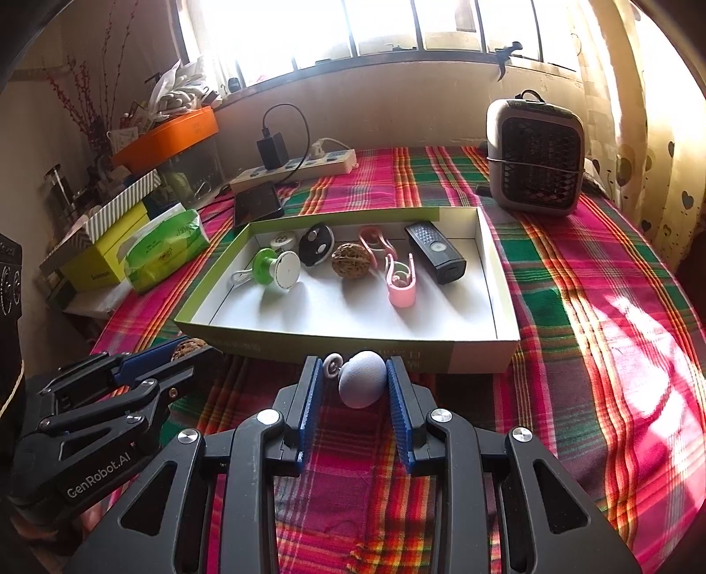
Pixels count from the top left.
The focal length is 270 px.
Range to pixel column 488, row 85?
1: 30.4 inches
2: 15.1 inches
3: 7.5 inches
Answer: 2
Could you estimate how far pixel column 516, row 318 is from the camera?
1: 3.6 inches
2: 6.8 inches
Answer: 2
Tell me by how much pixel column 229, row 94 is farther from the camera than pixel column 366, row 493.
1: 9.0 inches
2: 14.7 inches
Answer: 2
